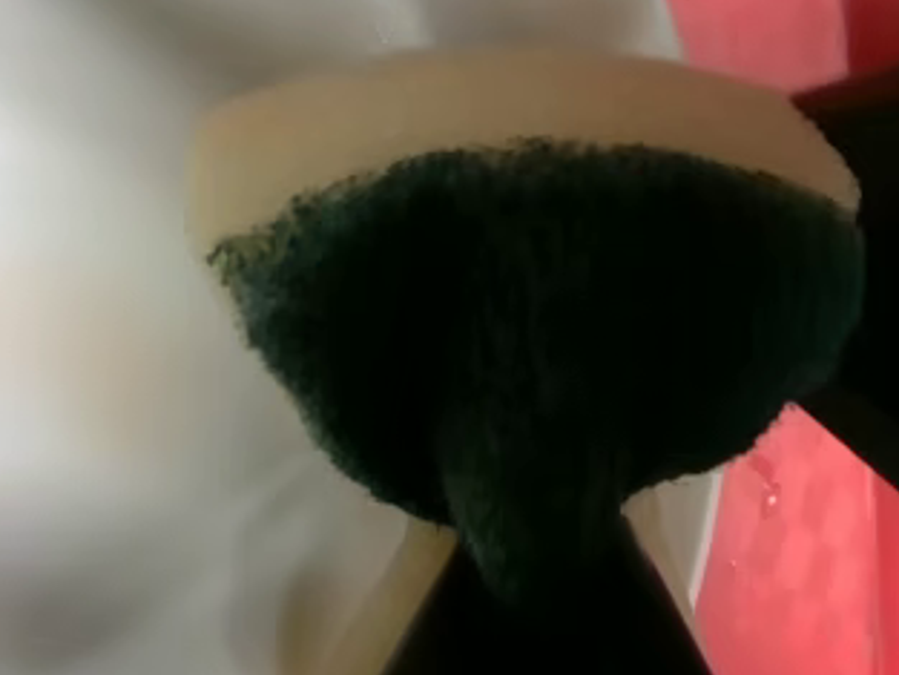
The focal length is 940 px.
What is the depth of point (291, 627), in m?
0.115
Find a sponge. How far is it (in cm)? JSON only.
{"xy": [529, 236], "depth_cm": 7.7}
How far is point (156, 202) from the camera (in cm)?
9.6
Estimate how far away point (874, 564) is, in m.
0.215
